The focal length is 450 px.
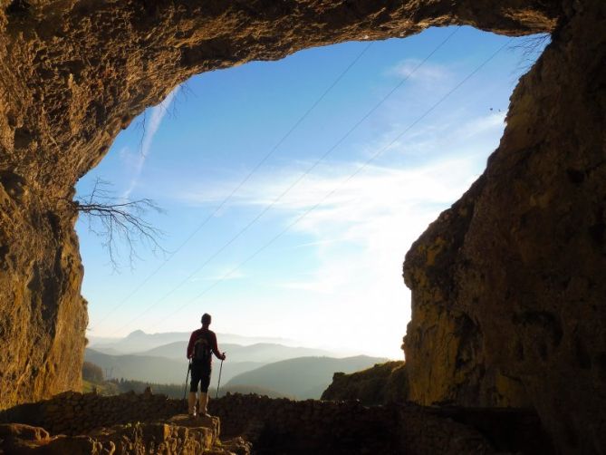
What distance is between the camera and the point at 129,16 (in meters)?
8.12

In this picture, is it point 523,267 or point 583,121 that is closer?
point 583,121

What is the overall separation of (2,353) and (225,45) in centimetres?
789

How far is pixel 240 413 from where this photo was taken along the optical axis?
12219mm

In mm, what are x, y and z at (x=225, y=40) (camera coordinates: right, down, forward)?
(-1829, -4392, 10672)

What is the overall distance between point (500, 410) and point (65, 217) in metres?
10.4

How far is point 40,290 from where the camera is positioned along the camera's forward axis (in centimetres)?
870

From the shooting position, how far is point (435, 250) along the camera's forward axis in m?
16.4

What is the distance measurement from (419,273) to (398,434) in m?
6.99

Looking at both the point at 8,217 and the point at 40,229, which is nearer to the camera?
the point at 8,217

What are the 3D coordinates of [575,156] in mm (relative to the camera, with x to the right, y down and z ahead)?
(5141, -1341, 8570)

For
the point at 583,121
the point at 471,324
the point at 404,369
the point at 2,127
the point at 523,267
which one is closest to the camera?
the point at 2,127

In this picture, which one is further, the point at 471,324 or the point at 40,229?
the point at 471,324

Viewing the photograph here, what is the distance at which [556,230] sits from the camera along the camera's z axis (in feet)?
29.4

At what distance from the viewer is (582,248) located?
323 inches

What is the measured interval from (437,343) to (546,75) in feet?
30.0

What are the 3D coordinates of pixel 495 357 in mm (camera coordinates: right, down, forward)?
(4719, 3180, 11117)

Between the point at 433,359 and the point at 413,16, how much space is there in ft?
35.3

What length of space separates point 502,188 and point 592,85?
334 centimetres

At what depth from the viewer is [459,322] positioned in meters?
14.7

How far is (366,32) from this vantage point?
38.8ft

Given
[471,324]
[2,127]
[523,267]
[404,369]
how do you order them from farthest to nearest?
[404,369], [471,324], [523,267], [2,127]

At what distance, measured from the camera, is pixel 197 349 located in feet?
28.3
